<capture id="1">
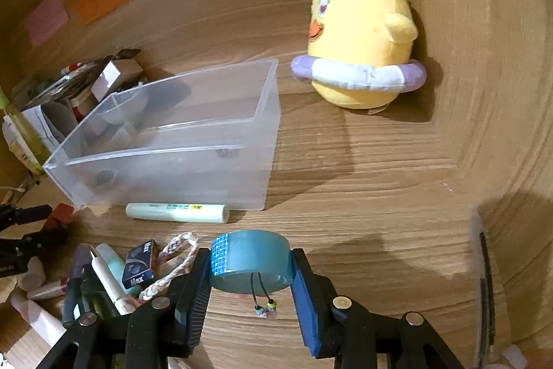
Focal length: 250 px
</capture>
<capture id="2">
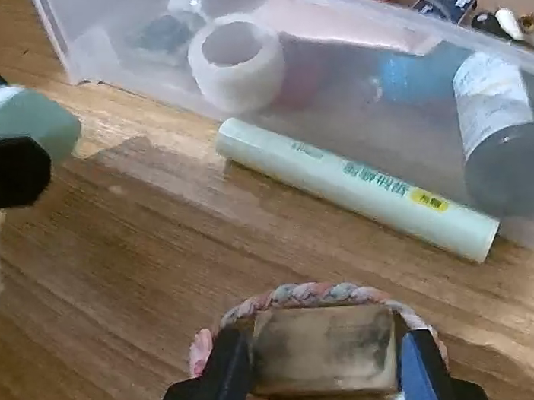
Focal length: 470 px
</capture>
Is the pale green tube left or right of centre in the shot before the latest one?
left
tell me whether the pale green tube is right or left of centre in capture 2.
right
